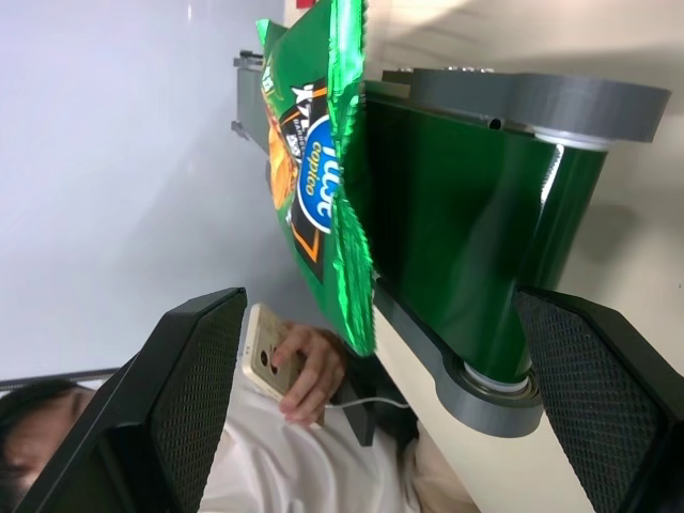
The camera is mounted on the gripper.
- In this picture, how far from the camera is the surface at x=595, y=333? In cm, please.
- Maybe 7.2 centimeters.
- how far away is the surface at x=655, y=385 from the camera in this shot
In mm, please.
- Approximately 61 millimeters.
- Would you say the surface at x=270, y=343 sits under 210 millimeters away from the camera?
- nope
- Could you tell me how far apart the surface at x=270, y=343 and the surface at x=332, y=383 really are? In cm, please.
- Looks like 11.9 centimeters.
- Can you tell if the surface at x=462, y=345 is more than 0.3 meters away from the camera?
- nope
